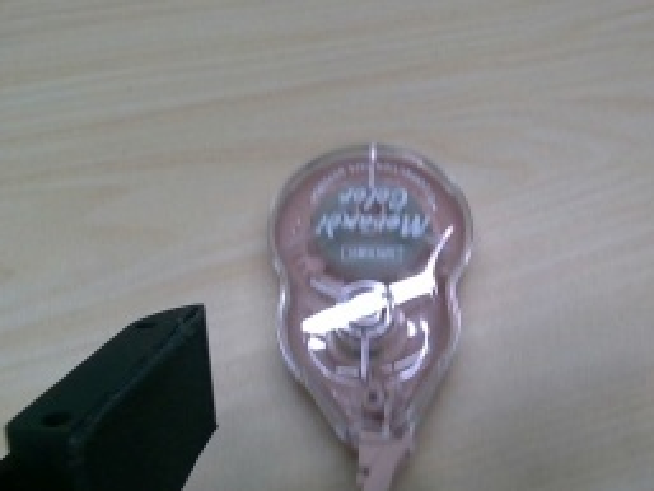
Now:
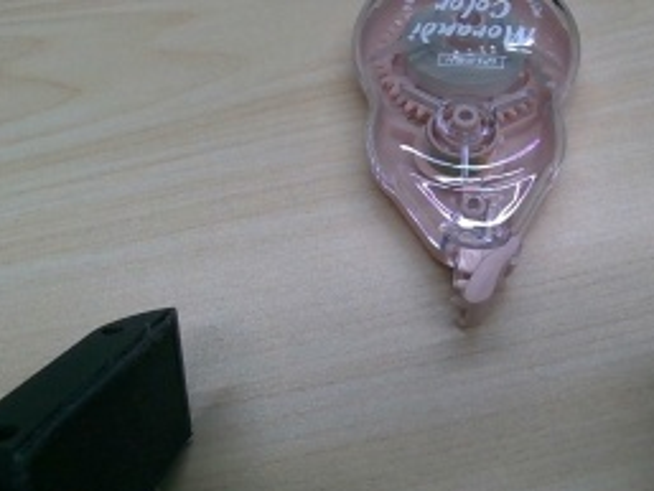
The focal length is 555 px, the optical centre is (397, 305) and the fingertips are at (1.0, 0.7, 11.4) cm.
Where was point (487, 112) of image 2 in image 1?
[388, 298]
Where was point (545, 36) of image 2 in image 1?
[440, 222]
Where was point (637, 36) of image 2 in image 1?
[528, 201]
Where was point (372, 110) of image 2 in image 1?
[283, 295]
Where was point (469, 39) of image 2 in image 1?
[370, 230]
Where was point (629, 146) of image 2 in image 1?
[522, 314]
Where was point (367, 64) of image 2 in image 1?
[281, 248]
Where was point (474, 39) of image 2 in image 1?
[374, 230]
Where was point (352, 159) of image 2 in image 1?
[269, 337]
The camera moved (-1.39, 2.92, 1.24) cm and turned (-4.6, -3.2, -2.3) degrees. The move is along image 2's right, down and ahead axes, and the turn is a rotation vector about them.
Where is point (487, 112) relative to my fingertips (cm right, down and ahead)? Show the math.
Same point in image 1: (388, 298)
Lens distortion: small
Without the rotation = (388, 298) rotated by (4.6, 3.2, 2.3) degrees = (420, 254)
Disparity in y = 254 - 112 = 142 px
Pixels from centre = 254 - 305 = -51 px
Depth = (focal length × move down - pixels from centre × move ahead) / disparity = (555 × 2.92 - (-51) × 1.24) / 142 = (1620.6 - (-63.24)) / 142 = 1683.84 / 142 = 11.9 cm
Right of the camera = (x - centre x) × depth / focal length = (487 - 397) × 11.9 / 555 = 1.9 cm
Down from the camera = (y - centre y) × depth / focal length = (112 - 305) × 11.9 / 555 = -4.1 cm
From the fingertips = (right, down, depth) - fingertips = (1.9, -4.1, 11.9) - (1.0, 0.7, 11.4) = (0.9, -4.8, 0.5) cm
Between the fingers? no
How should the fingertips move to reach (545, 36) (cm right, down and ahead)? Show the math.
Same point in image 1: (440, 222)
Lens distortion: small
Without the rotation = (440, 222) rotated by (4.6, 3.2, 2.3) degrees = (477, 178)
Disparity in y = 178 - 36 = 142 px
Pixels from centre = 178 - 305 = -127 px
Depth = (focal length × move down - pixels from centre × move ahead) / disparity = (555 × 2.92 - (-127) × 1.24) / 142 = (1620.6 - (-157.48)) / 142 = 1778.08 / 142 = 12.5 cm
Right of the camera = (x - centre x) × depth / focal length = (545 - 397) × 12.5 / 555 = 3.3 cm
Down from the camera = (y - centre y) × depth / focal length = (36 - 305) × 12.5 / 555 = -6.1 cm
From the fingertips = (right, down, depth) - fingertips = (3.3, -6.1, 12.5) - (1.0, 0.7, 11.4) = (2.3, -6.8, 1.1) cm
Between the fingers? no
